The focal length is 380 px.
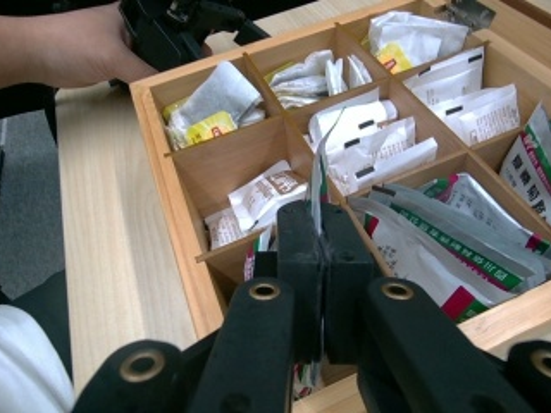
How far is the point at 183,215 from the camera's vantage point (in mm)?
180

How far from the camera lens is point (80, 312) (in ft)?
0.78

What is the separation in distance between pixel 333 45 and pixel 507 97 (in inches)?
4.71

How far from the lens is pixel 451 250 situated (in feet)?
0.53

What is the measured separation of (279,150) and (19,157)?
135.3cm

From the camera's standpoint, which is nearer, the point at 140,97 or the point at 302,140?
the point at 302,140

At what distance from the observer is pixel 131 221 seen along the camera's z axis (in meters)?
0.28

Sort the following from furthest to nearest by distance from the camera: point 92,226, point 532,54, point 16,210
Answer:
point 16,210 → point 92,226 → point 532,54

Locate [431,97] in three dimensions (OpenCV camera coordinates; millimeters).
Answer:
(98, -69, 235)

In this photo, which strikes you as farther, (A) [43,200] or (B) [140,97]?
(A) [43,200]

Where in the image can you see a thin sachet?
(317, 172)

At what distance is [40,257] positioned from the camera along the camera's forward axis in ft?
3.33

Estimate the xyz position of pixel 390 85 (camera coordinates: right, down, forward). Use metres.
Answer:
(0.070, -0.074, 0.227)

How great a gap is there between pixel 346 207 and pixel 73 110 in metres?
0.31

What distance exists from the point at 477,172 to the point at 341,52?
13.6 cm

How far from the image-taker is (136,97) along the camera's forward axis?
24.0 centimetres

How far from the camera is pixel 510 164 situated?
0.19 m

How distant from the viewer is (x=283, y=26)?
40.8cm
